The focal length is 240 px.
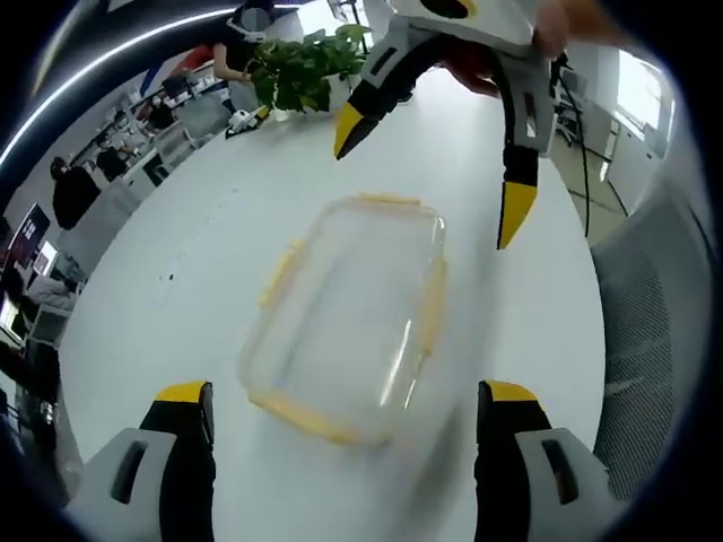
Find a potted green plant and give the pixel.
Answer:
(299, 69)

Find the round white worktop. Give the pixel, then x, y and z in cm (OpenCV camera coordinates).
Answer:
[170, 305], at (-27.6, 4.8, 27.5)

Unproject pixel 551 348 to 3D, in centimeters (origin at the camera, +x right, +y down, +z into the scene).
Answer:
(17.9, 6.9, 15.6)

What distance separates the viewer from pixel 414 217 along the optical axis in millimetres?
275

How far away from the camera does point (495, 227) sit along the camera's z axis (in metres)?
0.245

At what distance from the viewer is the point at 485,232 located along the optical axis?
24.5 centimetres

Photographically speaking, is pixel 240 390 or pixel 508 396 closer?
pixel 508 396

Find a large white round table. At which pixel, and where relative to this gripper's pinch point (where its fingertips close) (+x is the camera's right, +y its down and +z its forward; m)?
(170, 282), offset (-0.299, -0.035, 0.178)

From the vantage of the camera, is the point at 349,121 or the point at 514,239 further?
the point at 514,239

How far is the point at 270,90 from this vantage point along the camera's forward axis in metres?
0.445

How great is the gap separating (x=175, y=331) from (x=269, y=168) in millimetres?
354

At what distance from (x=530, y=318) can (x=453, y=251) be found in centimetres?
10.8

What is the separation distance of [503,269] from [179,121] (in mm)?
2740

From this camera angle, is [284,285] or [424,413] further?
[284,285]

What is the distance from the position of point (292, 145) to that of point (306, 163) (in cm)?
13.2

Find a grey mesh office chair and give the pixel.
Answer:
(650,326)

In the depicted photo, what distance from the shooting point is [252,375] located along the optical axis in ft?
0.640

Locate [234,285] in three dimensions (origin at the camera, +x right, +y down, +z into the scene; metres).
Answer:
(-0.150, 0.015, 0.269)

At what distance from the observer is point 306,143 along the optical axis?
47.3cm

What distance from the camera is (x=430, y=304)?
8.20 inches

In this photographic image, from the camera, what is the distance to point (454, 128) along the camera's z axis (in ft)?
1.356

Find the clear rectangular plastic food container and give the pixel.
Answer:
(350, 312)

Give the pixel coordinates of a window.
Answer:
(638,96)
